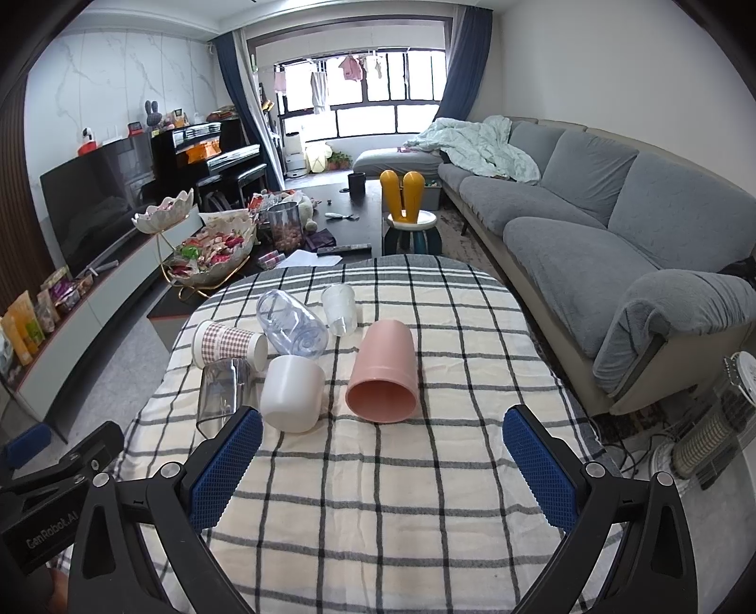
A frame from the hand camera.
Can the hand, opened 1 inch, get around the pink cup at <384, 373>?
nope
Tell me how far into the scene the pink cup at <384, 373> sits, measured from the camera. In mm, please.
About 271 millimetres from the camera.
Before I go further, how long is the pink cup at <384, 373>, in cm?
I make the pink cup at <384, 373> about 11.9 centimetres.
